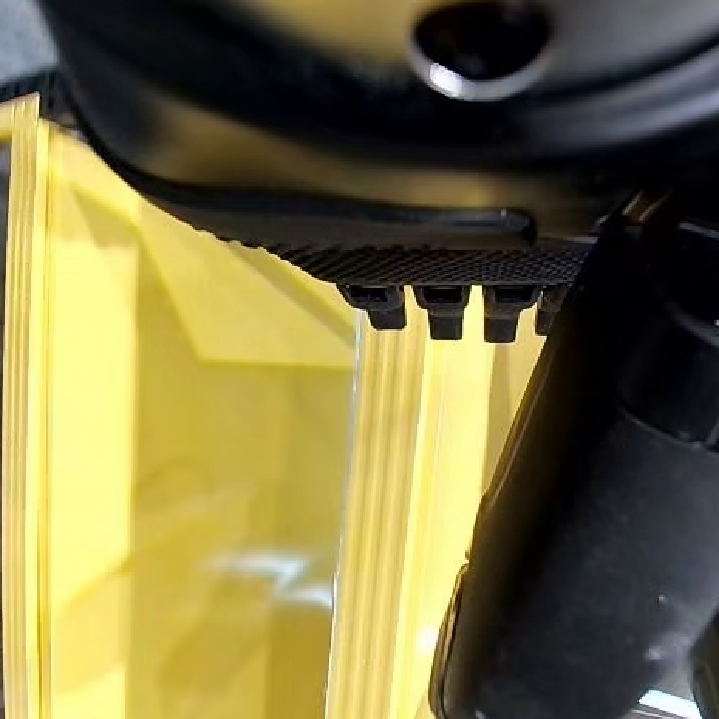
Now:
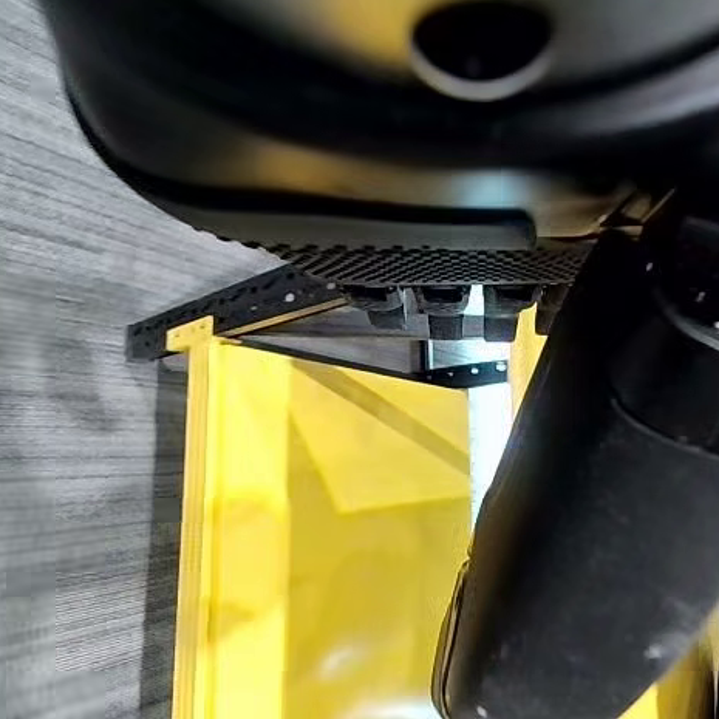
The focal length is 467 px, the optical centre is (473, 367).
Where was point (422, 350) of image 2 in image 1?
hidden
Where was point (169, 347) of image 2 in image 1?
out of view
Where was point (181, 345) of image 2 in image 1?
[1, 135]
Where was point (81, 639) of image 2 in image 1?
out of view
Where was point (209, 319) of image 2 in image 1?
[37, 106]
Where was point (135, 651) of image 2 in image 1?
out of view
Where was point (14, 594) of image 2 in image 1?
out of view
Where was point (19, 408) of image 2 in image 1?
out of view
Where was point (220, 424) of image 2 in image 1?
[50, 234]
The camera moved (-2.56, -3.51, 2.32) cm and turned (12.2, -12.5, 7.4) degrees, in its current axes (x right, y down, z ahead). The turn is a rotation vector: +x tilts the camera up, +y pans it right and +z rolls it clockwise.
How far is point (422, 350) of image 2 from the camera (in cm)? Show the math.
In image 1: hidden, so can't triangulate
Depth ~ 83.4 cm
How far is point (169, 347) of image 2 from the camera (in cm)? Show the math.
In image 1: out of view, so can't triangulate
Depth ~ 52.6 cm
